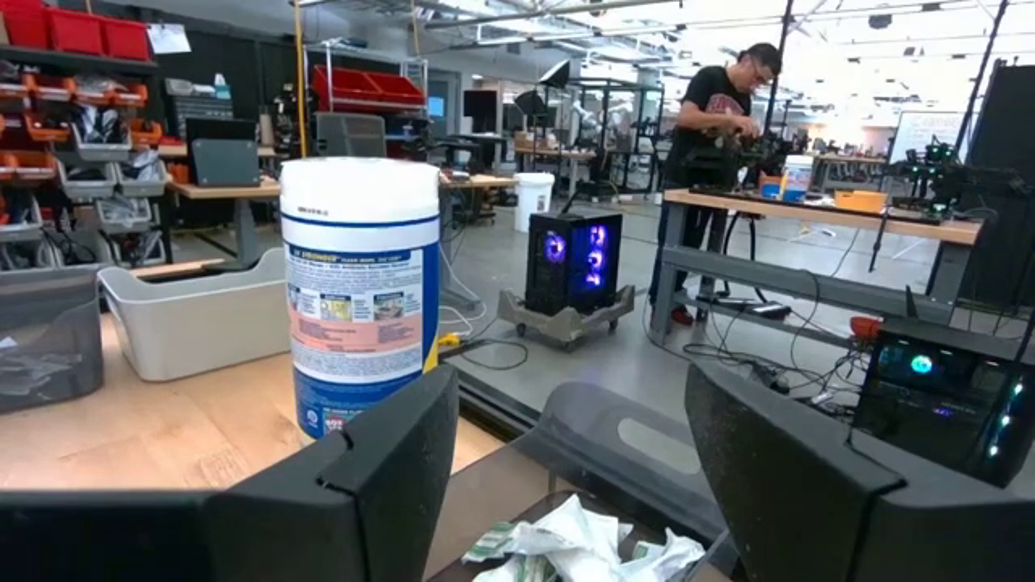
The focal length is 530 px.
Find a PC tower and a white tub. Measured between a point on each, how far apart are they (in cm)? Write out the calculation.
PC tower: at (573, 241), depth ≈ 229.2 cm
White tub: at (202, 324), depth ≈ 49.3 cm
Gap in the image plane ≈ 59.1 cm
Depth gap = 229.2 − 49.3 = 179.9 cm
Distance = √(gap in the image plane² + depth gap²) = √(59.1² + 179.9²) = 189.4 cm
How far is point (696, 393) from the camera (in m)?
0.10
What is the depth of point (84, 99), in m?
2.07
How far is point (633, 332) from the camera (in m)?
2.88
